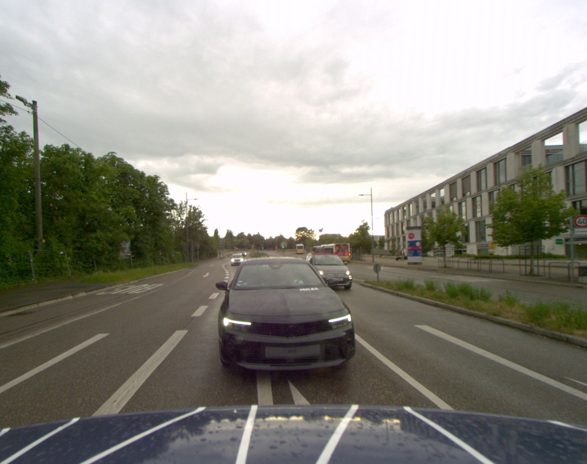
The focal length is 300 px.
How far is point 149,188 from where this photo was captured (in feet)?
113

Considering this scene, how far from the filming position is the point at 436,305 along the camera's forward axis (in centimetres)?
883

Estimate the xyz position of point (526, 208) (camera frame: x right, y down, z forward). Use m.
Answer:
(13.42, -1.19, 19.70)

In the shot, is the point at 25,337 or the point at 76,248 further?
the point at 76,248

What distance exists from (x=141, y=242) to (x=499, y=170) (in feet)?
163

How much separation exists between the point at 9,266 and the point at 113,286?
505 centimetres

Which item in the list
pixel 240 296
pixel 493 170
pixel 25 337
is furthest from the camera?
pixel 493 170

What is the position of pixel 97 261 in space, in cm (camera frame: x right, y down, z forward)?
(-1634, 245, 2246)

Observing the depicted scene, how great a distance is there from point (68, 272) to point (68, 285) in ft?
14.8

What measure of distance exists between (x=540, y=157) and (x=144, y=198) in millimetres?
47253

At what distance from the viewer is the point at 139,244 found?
31.2 meters

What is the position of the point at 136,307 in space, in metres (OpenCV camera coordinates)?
(-5.41, 2.58, 9.35)

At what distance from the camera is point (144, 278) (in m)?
19.8

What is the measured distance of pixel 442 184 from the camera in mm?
64647

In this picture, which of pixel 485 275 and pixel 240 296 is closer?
pixel 240 296

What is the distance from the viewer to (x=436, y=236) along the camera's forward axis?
88.7 feet

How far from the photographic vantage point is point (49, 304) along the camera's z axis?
9833 mm

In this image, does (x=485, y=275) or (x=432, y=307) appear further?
(x=485, y=275)

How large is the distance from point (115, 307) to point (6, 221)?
1059cm

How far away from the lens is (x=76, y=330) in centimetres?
647

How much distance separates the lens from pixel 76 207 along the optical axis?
67.4 ft

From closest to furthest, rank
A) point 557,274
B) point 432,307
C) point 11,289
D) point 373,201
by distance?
point 432,307 < point 11,289 < point 557,274 < point 373,201

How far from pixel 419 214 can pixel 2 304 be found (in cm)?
7706
